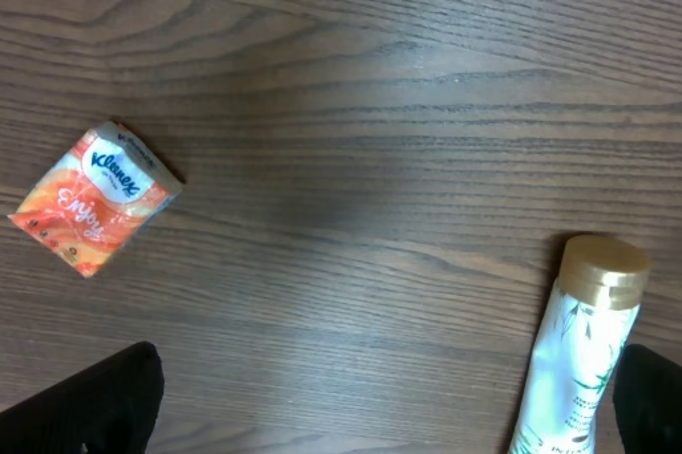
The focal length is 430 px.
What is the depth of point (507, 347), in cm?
31.1
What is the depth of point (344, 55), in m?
0.242
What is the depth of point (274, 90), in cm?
24.6
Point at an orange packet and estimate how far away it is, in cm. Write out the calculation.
Pixel: (107, 187)
Endpoints: (48, 247), (146, 148)
Size in the image = √((146 - 48)² + (247 - 148)²) = 139 px
Actual size ≈ 7.8 cm
Distance = focal length × actual size / size in the image = 430 × 7.8 / 139 = 24.1 cm
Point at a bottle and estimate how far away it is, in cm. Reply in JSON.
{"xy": [597, 292], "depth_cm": 25.1}
